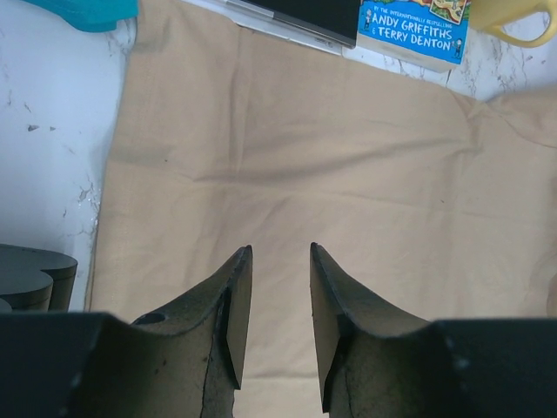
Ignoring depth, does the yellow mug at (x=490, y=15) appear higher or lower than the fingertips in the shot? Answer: Higher.
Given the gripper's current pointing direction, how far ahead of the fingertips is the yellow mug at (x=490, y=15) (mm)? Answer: 326 millimetres.
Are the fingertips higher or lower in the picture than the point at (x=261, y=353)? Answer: Higher.
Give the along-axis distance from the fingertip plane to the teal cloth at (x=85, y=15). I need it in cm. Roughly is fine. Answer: 20 centimetres.
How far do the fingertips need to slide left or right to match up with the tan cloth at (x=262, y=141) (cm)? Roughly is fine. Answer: Left: 2 centimetres.
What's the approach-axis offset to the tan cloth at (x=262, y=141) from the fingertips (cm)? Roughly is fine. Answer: 19 centimetres.
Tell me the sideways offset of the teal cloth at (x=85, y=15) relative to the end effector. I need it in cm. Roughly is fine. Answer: Left: 15 centimetres.
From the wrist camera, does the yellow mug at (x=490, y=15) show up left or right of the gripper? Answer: Right.
